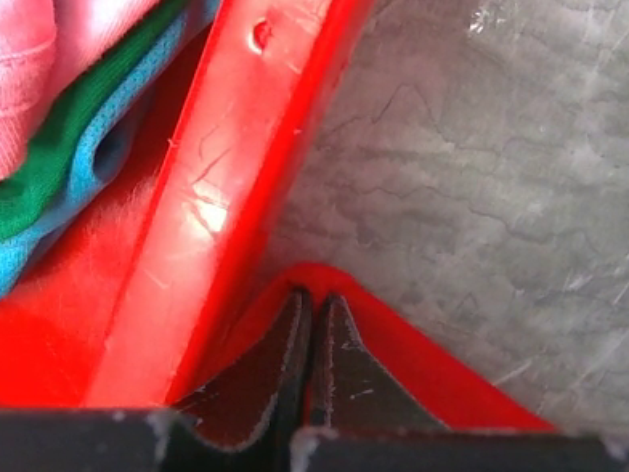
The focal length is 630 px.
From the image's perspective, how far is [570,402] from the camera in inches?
5.88

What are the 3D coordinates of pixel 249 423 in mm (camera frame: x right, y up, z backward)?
(-8, -22, -75)

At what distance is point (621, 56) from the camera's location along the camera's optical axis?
0.127 meters

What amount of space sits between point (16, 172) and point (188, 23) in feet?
0.151

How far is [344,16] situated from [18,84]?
59 mm

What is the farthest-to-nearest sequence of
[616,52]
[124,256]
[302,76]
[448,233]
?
1. [124,256]
2. [448,233]
3. [616,52]
4. [302,76]

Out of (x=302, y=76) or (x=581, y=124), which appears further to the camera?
(x=581, y=124)

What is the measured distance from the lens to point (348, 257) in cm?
15.7

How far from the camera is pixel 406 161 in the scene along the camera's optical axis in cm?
14.6

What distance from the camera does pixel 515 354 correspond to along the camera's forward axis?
0.493 ft

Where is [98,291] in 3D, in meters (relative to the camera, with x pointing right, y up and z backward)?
(-0.060, -0.015, -0.178)

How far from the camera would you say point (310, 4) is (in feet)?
0.267

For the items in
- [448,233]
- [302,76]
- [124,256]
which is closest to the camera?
[302,76]

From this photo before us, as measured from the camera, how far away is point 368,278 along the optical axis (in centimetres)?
15.7

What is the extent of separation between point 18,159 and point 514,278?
0.353 feet

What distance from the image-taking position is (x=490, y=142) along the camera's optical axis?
140mm

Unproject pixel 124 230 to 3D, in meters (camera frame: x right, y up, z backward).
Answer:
(-0.051, 0.002, -0.171)

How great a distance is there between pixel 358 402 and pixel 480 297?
7.5 centimetres

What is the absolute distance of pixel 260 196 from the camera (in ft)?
0.302

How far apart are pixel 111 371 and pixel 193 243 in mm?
30

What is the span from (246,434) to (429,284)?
0.295 ft
